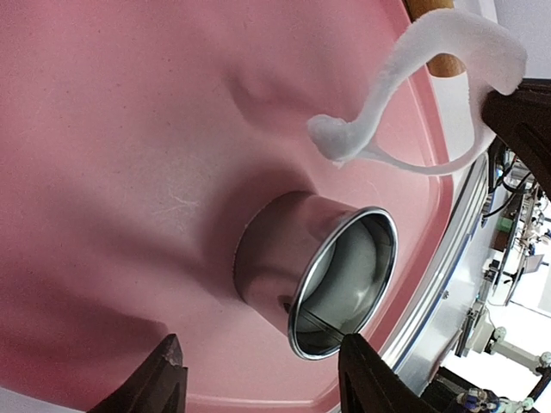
[request] Work out how far the tray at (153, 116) is from the camera's viewpoint.
Options: 7.7 cm | 4.5 cm
[reply] 7.7 cm
[request] Horizontal alignment with the tray requires moving which way, left or right?
Options: right | left
[reply] left
